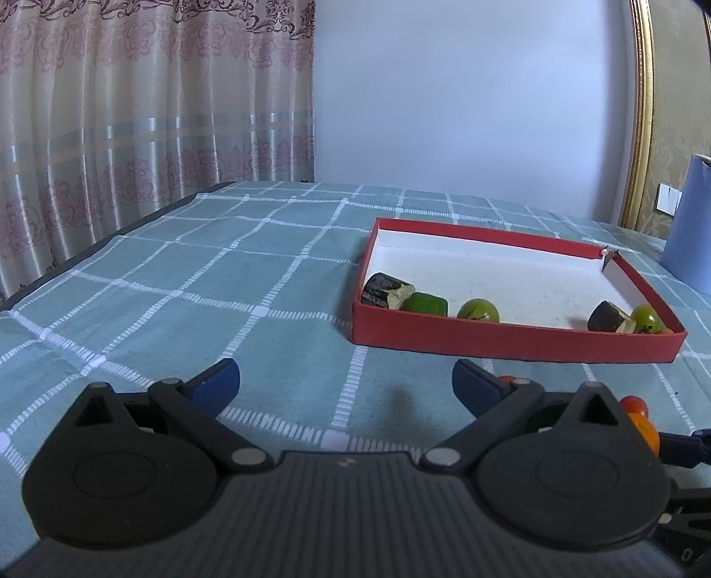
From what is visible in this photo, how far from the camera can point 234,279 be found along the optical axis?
30.8 cm

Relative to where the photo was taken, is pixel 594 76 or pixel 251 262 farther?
pixel 594 76

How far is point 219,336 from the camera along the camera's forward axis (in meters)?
0.232

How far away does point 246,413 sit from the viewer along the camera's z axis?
0.558 ft

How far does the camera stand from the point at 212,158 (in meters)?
0.895

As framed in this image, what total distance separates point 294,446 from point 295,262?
0.717 ft

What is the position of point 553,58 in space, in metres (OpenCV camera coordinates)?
(0.690, -0.742, 0.754)

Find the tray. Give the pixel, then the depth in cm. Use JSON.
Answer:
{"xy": [511, 340], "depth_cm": 20.6}

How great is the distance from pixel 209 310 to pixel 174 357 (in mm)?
63

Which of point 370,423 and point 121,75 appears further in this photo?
point 121,75

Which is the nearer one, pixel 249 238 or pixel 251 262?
pixel 251 262

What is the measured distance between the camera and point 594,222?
586 mm

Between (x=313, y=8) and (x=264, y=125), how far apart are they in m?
0.567

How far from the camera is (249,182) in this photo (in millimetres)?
713

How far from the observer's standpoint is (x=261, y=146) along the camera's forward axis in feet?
3.788

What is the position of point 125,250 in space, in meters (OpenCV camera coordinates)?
(-0.287, -0.040, 0.363)

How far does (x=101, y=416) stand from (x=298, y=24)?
58.12 inches

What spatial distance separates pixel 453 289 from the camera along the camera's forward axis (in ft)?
0.989
